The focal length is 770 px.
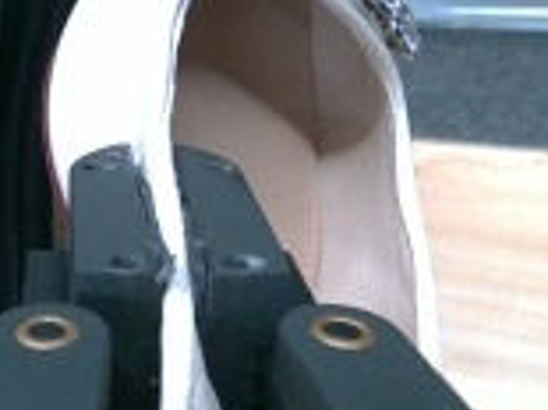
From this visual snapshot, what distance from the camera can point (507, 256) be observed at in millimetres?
387

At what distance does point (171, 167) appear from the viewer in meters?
0.103

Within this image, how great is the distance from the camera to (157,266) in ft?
0.275

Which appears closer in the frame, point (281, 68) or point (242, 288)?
point (242, 288)

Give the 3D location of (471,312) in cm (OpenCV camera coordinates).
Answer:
(8.5, 4.8, 37.6)

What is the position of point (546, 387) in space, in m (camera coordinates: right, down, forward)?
(0.108, 0.075, 0.357)

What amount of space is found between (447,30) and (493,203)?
0.931 m

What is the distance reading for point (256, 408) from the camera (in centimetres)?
8.5

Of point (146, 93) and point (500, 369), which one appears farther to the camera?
point (500, 369)

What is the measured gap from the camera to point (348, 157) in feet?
0.607

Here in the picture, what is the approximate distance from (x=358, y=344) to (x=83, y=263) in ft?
0.093

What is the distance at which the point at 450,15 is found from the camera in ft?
4.241

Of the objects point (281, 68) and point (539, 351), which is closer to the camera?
point (281, 68)

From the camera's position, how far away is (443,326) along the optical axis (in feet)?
1.227

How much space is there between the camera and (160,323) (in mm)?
83

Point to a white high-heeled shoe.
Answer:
[171,65]

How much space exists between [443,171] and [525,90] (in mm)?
851

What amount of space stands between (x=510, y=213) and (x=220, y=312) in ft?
1.094
